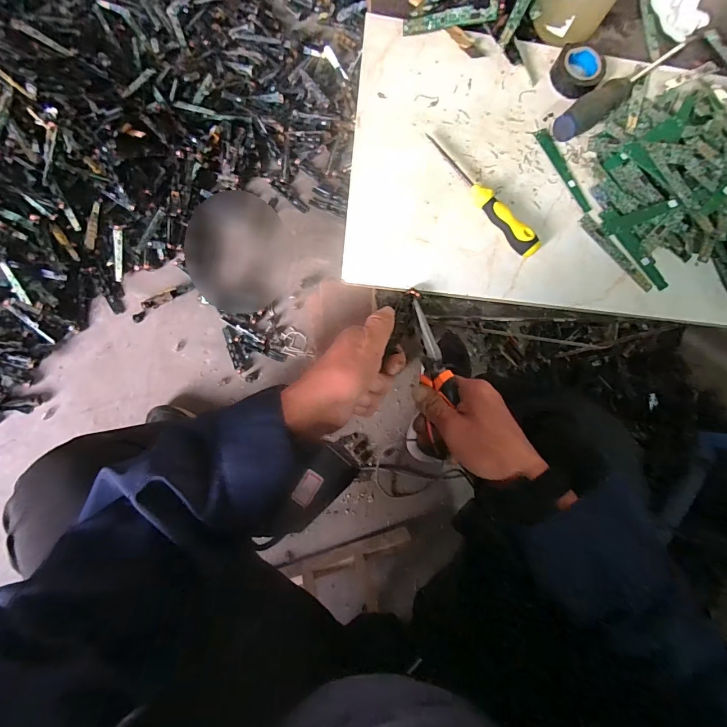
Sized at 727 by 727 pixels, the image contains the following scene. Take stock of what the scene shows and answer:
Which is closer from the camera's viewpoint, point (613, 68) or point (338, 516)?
point (613, 68)

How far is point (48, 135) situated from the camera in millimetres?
611

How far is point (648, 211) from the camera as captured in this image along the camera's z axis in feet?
1.23

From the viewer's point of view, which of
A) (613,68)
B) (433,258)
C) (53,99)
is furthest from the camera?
(53,99)

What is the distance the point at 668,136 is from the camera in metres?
0.38

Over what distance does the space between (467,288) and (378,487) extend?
49.7 cm

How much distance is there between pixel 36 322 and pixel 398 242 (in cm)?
70.6

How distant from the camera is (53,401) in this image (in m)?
0.70

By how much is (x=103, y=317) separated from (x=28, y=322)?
4.42 inches

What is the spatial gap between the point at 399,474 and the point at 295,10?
40.97 inches

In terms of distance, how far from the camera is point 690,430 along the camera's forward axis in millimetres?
665

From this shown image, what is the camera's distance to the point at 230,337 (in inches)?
29.34

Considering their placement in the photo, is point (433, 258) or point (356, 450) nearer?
point (433, 258)

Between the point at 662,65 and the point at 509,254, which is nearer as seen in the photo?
the point at 509,254

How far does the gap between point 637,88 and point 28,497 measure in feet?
2.23

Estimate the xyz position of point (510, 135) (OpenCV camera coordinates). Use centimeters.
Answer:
(15.1, -23.5, 38.5)

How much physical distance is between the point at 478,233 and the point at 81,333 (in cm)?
73.9

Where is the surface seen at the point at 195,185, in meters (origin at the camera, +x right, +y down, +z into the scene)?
(-0.337, -0.358, 0.752)

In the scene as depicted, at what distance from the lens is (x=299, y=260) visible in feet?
2.66

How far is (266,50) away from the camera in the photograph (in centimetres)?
79.9

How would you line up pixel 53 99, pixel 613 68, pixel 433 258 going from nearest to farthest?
1. pixel 433 258
2. pixel 613 68
3. pixel 53 99

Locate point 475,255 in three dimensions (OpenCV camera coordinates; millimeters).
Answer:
(109, -105, 364)

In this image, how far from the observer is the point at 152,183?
28.65 inches
